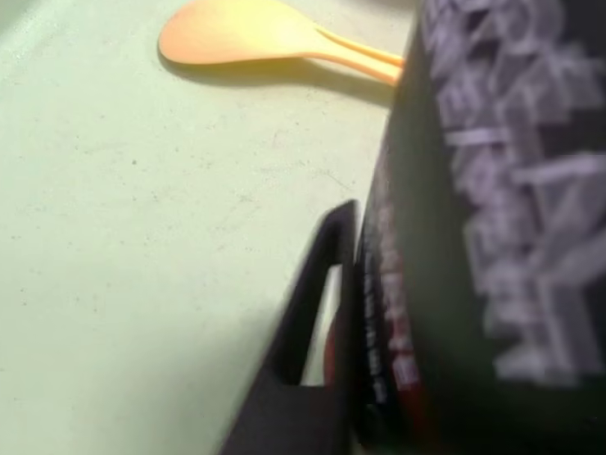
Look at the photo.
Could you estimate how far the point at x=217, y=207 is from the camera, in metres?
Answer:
About 0.173 m from the camera.
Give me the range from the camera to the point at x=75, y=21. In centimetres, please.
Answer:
About 21.6 cm from the camera.
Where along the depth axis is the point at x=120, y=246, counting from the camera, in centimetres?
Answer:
Close to 16.6 cm.
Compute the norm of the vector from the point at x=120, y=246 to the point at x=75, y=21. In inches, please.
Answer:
Estimated: 4.0 in.
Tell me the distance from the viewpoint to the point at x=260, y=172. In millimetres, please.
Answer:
About 180 mm from the camera.
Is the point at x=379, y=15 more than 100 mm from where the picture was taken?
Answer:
yes
